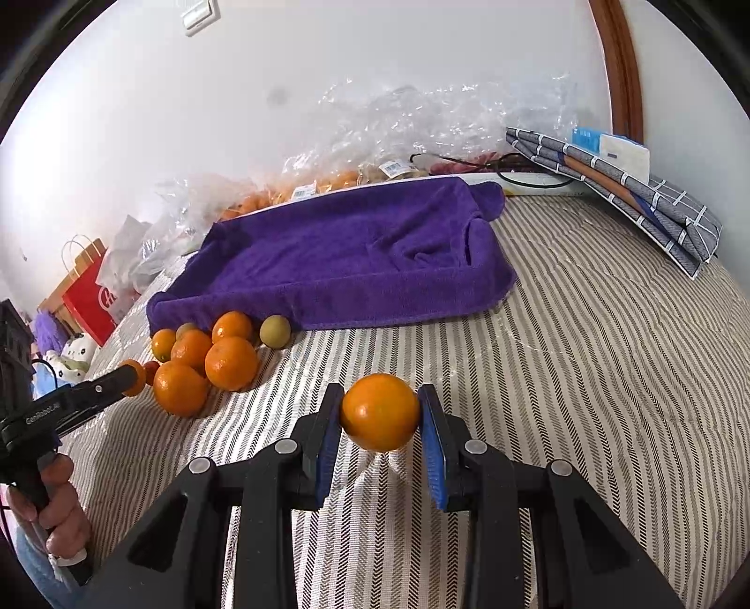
Express, in the camera's frame, the shift needed to bring the orange at <381, 406> to the location of the purple towel at <399, 252>: left/right, up/down, forward/back. I need it in mm. -> 16 mm to the right; 88 mm up; 151 mm forward.
Estimate the width of the orange at <381, 406>: is it above 59 mm? (yes/no) -> No.
